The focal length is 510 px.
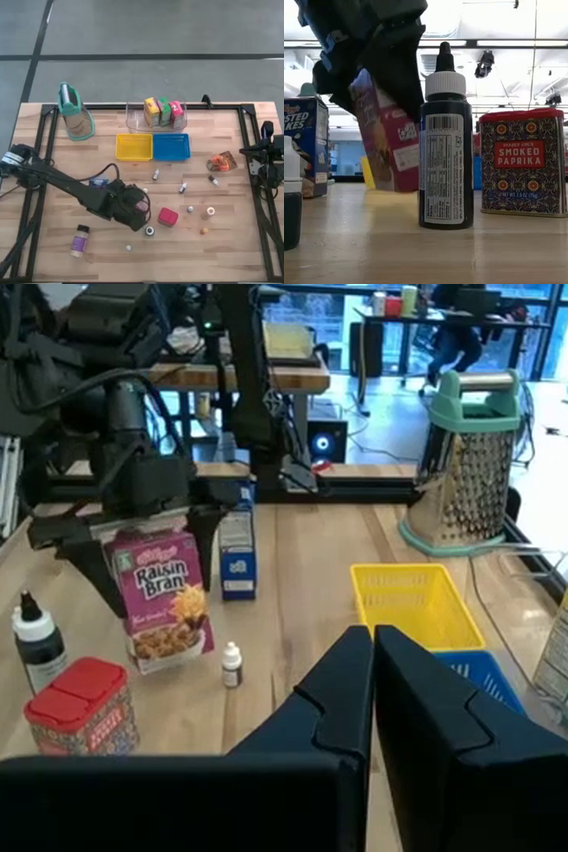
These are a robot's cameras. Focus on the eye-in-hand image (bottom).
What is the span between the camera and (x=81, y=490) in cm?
84.8

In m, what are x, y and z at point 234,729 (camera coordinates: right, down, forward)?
(-0.043, 0.142, 0.457)

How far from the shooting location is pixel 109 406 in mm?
426

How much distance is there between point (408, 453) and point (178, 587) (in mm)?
2888

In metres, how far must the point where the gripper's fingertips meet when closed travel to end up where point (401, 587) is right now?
0.496

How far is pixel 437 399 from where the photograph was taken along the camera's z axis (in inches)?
25.61

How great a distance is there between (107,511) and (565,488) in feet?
10.471

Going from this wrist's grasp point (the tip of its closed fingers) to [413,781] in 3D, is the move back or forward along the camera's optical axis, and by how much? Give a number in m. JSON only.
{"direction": "back", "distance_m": 0.035}

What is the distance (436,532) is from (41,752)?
54.2 centimetres

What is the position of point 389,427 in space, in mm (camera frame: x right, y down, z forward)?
(750, -1004, 3593)

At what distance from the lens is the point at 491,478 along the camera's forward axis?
2.281 feet

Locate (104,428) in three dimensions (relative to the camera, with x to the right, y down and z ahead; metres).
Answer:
(-0.145, -0.114, 0.434)

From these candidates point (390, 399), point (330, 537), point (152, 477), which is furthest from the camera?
point (390, 399)

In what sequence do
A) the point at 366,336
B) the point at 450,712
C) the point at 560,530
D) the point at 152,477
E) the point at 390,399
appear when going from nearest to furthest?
the point at 450,712
the point at 152,477
the point at 560,530
the point at 366,336
the point at 390,399

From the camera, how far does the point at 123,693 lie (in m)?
0.410

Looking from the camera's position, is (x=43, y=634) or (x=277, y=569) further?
(x=277, y=569)

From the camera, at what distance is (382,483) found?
0.895 metres

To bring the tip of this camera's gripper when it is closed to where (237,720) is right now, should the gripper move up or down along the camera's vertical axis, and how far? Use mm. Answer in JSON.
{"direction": "down", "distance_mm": 118}

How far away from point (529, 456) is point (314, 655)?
3373 mm

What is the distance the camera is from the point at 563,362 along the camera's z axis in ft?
14.613

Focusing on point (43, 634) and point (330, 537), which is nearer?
point (43, 634)

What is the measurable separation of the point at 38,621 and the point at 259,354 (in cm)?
45.2

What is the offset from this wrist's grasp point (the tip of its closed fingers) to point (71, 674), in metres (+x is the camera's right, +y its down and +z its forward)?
(-0.180, 0.062, 0.295)

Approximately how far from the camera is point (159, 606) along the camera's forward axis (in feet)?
1.534

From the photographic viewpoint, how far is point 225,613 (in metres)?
0.601

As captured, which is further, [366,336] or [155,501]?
[366,336]

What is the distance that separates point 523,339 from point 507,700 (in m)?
4.429
